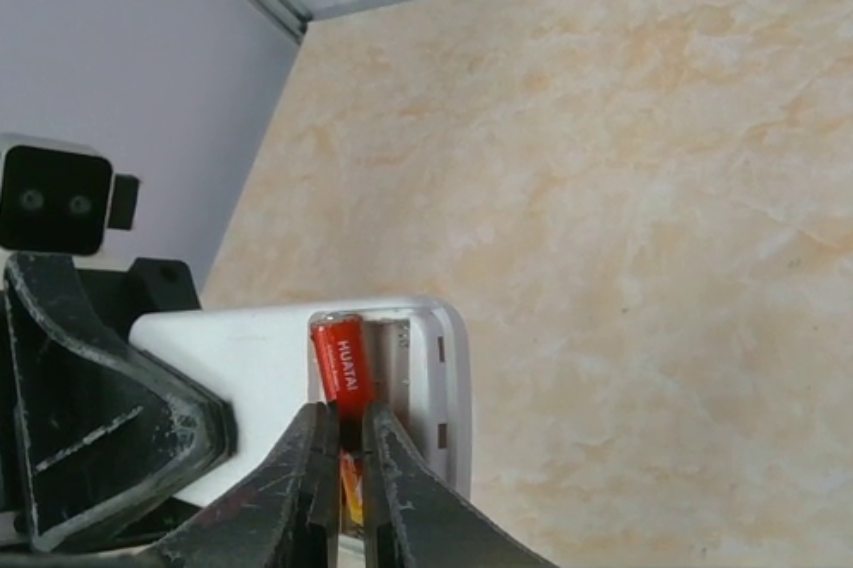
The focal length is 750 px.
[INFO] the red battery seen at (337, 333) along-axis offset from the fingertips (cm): 1.2
